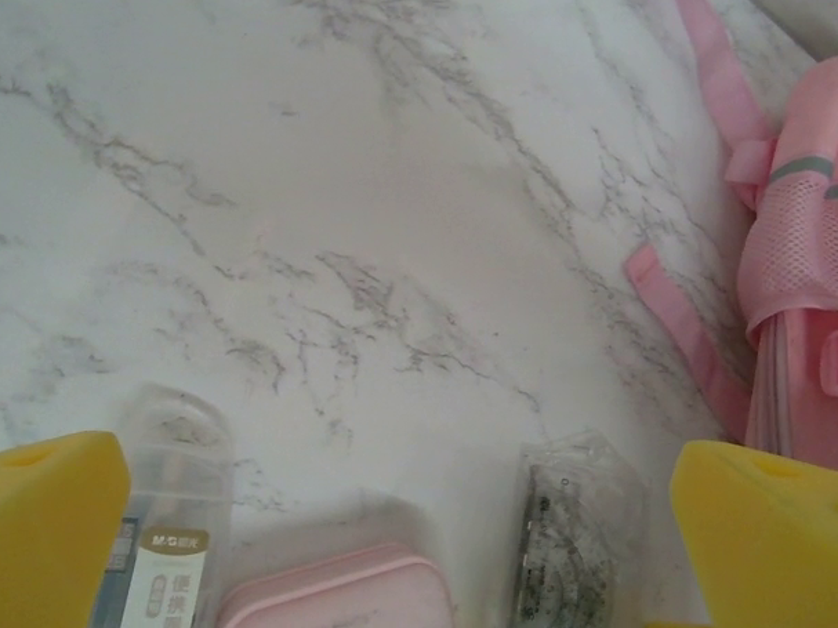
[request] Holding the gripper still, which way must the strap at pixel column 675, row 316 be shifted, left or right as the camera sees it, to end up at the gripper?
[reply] left
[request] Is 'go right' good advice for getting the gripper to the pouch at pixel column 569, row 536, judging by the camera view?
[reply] yes
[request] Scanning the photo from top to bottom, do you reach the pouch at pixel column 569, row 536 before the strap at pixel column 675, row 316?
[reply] no
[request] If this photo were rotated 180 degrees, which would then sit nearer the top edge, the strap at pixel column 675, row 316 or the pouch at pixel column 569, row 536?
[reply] the pouch
